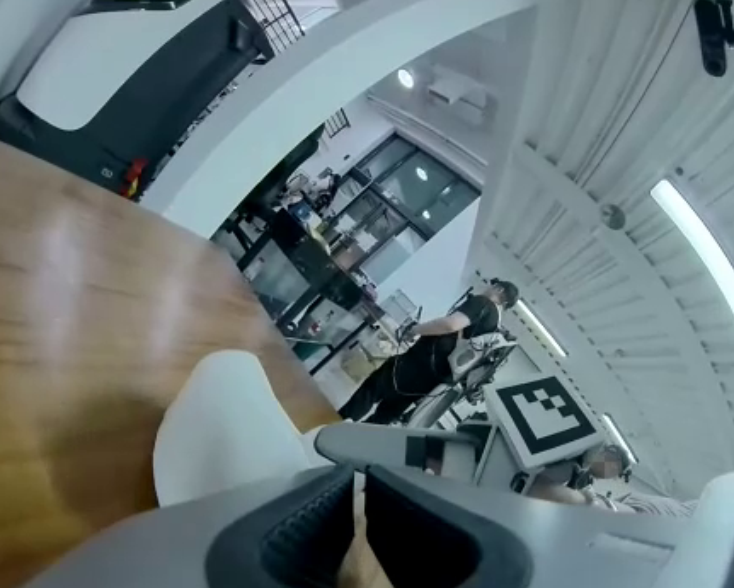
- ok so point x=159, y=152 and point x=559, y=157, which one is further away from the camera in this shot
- point x=559, y=157
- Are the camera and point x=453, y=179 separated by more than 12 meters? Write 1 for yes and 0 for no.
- 0
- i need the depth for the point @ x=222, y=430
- I'd say 0.11 meters.
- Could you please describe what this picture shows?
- A tilted wide-angle view from a gripper shows its dark jaws near a wooden surface, with a person in black clothes and a cap standing in a bright workshop-like room behind.
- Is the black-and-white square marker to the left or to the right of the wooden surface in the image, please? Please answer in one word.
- Right
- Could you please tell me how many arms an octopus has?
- Eight arms
